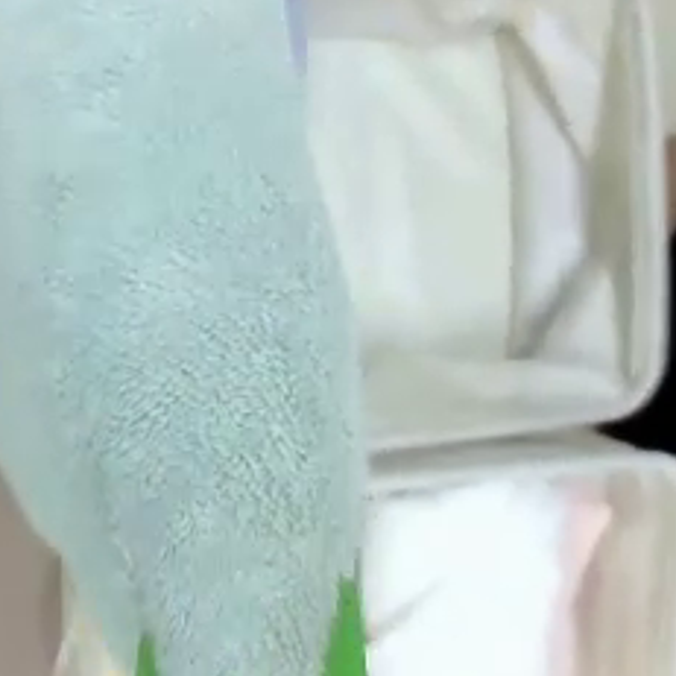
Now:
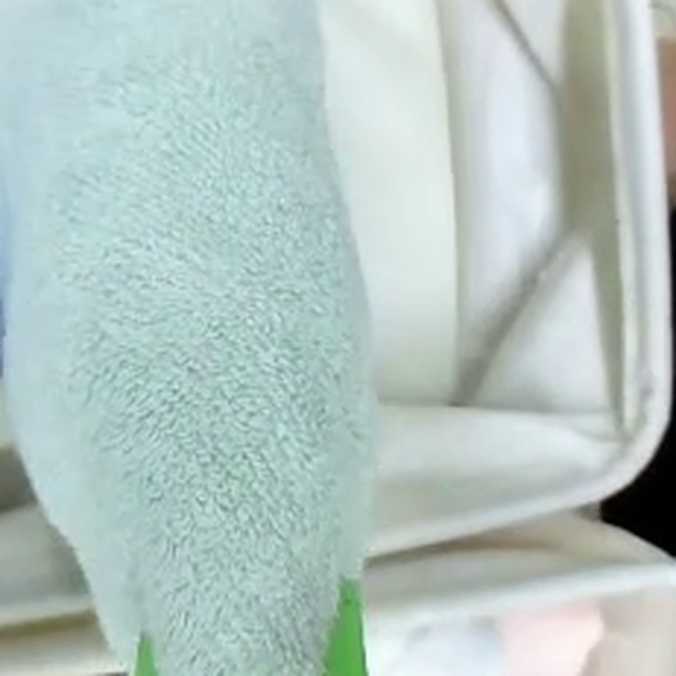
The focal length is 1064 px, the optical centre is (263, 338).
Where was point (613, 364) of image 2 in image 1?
[623, 338]
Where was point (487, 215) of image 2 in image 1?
[535, 246]
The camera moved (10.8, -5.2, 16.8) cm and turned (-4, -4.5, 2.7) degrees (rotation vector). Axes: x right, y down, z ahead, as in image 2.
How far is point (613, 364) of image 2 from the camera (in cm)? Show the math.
In image 1: (623, 338)
Lens distortion: too large to triangulate
Estimated depth: about 31.5 cm
